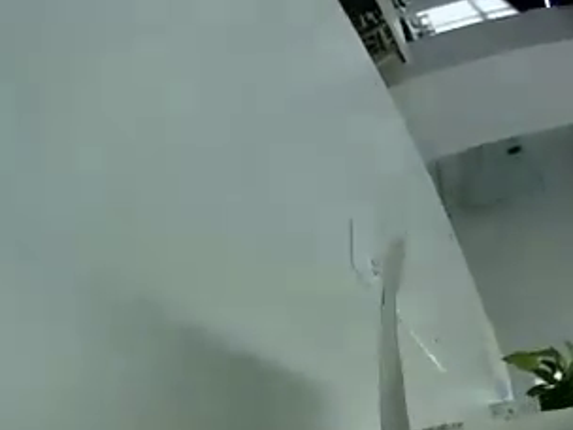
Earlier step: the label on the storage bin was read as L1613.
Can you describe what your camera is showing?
A large, plain pale surface fills most of the tilted view, with a narrow whitish upright shape in front of it, a green leafy plant at the lower right and part of a building interior at the upper right.
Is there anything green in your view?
Yes, there is.
What is the distance between the camera and point (93, 385), in millimetres? Digits only.
106
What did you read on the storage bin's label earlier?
The storage bin's label read L1613.
how far away is point (112, 134) from the camera in this shot
Give it in millimetres. Digits only.
152
Could you estimate how far the potted plant at (564, 381) is from the camera, in millimetres? Digits only.
768
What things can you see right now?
I can see a large pale surface, a narrow whitish upright shape, some green leaves, and a bright window-like area.
